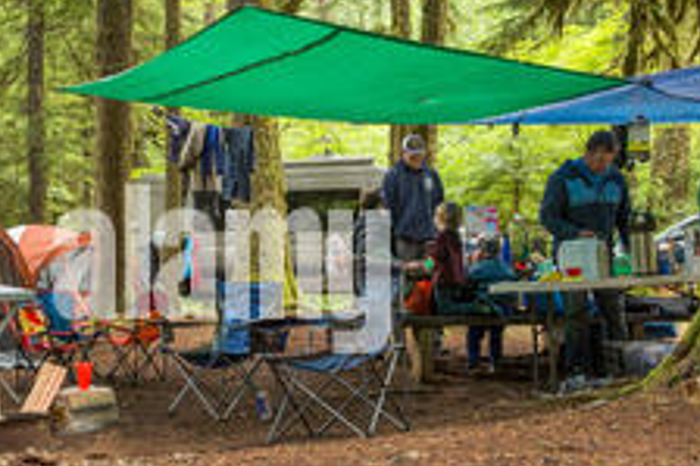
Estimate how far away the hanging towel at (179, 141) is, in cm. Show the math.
Edge pixels: (171, 114), (175, 162)
Actual size ≈ 33.4 cm
Size in pixels = √((175 - 171)² + (162 - 114)²) = 48 px
Focal length ≈ 1000 px
Depth = focal length × actual size / size in pixels = 1000 × 33.4 / 48 = 695.8 cm
